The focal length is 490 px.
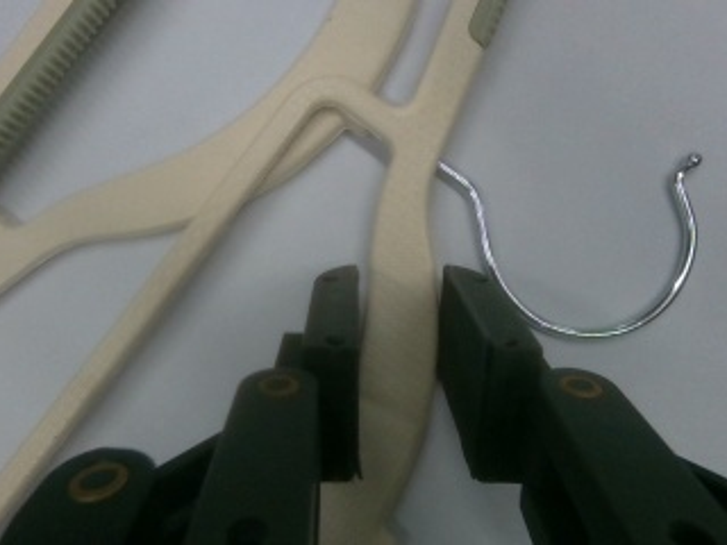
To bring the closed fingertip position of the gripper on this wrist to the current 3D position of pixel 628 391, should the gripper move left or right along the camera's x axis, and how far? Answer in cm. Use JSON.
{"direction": "right", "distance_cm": 5.1}

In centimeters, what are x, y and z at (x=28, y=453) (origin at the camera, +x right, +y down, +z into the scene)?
(-6.6, 3.5, 9.4)

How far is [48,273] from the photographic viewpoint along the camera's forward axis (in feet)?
0.367

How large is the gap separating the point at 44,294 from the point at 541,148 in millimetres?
119

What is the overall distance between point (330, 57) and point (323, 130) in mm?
17

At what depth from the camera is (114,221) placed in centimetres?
11.0

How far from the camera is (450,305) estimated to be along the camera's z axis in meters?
0.087

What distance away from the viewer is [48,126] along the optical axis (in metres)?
0.115

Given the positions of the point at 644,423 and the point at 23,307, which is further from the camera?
the point at 23,307

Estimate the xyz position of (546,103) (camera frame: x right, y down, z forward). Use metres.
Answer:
(0.041, -0.038, 0.113)

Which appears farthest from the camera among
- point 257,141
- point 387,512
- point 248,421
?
point 257,141

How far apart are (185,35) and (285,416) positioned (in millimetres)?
98

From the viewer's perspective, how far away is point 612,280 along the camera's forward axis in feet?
0.360

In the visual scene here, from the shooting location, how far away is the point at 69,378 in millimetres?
106

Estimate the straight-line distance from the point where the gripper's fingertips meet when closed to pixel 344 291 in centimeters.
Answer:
2.7

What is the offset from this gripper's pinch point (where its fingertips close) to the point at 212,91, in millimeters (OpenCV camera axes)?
(-42, -51, 2)

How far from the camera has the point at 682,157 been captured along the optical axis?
0.111 m

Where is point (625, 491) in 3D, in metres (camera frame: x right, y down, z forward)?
(0.027, 0.022, 0.050)

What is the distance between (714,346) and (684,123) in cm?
5.0

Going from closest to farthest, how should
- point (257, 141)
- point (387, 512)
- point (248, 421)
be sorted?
1. point (248, 421)
2. point (387, 512)
3. point (257, 141)

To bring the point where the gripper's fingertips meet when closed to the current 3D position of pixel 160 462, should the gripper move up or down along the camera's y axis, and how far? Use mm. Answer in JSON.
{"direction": "down", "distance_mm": 32}

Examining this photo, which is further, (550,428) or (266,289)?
(266,289)

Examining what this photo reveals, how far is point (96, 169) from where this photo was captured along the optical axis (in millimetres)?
114

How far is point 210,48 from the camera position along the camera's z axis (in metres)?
0.115

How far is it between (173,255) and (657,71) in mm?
116

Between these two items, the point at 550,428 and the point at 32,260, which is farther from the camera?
the point at 32,260
